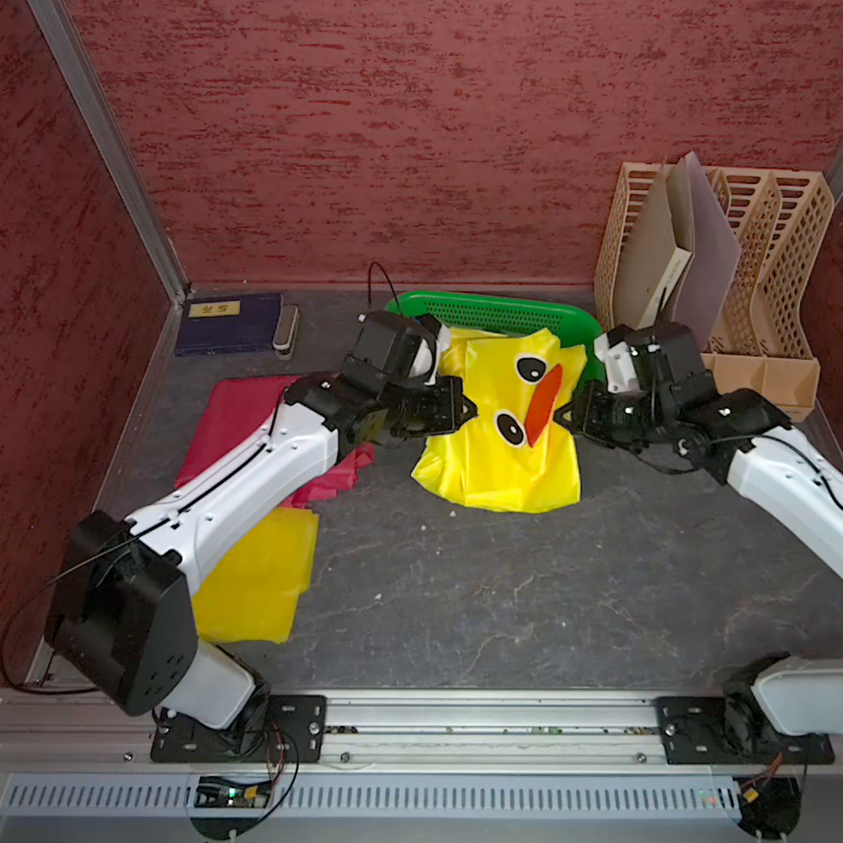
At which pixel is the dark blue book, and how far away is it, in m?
(242, 324), 1.151 m
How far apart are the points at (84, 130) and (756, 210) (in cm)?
109.8
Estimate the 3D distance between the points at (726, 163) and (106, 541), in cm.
105.1
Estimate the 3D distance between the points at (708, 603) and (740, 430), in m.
0.422
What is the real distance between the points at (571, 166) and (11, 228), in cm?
82.1
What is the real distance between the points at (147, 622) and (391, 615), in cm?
48.1
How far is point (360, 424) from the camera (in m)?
0.585
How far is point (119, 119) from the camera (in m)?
0.984
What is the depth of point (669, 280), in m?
0.901
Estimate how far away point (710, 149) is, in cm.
102.9
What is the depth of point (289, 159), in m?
1.044
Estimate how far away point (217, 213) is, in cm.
114.0
